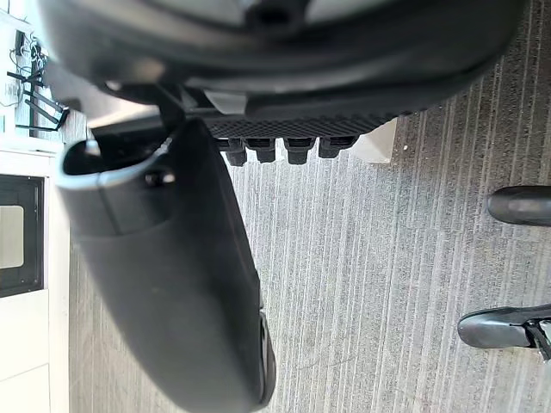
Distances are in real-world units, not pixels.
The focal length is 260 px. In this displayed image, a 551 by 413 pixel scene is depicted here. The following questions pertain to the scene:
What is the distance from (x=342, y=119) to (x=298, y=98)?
24 millimetres

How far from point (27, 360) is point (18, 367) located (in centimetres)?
4.1

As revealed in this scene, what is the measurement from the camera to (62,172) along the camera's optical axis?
0.149 feet

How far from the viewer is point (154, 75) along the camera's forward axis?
4.4cm

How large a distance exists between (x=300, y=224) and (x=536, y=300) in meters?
0.50

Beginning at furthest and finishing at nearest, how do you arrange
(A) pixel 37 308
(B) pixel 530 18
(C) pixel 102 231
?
(A) pixel 37 308, (B) pixel 530 18, (C) pixel 102 231

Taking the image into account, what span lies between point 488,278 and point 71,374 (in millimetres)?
1913

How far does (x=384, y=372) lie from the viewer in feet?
2.01

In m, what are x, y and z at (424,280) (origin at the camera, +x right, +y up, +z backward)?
(0.318, -0.155, -0.567)

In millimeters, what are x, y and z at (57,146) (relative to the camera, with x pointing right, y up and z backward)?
(-1118, 316, -1317)

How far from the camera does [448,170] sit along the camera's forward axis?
1.770ft

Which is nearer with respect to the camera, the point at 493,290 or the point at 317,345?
the point at 493,290

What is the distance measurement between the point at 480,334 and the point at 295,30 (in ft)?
2.12

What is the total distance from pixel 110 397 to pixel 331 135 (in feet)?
5.37

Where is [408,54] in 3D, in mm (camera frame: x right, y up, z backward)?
(22, 26, -44)

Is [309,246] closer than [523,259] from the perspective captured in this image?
No

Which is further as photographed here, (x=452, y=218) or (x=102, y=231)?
(x=452, y=218)

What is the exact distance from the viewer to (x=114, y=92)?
4.6 centimetres

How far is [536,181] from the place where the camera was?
0.47 meters

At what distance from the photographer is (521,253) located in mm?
486

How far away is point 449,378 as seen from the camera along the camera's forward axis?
54.7cm

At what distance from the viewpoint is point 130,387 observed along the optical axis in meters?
1.12

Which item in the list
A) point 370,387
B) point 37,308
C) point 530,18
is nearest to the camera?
point 530,18
